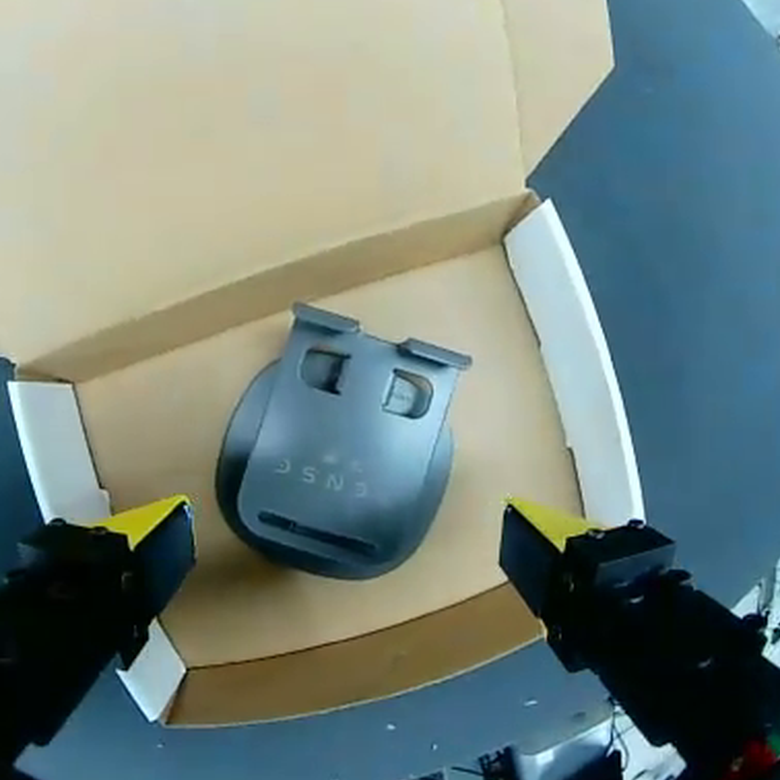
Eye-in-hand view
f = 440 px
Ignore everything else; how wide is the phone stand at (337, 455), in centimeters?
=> 8.2 cm.
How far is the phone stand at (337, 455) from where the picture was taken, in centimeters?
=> 13.4 cm.
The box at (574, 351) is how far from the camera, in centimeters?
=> 13.3 cm.
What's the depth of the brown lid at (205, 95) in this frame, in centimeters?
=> 9.0 cm.
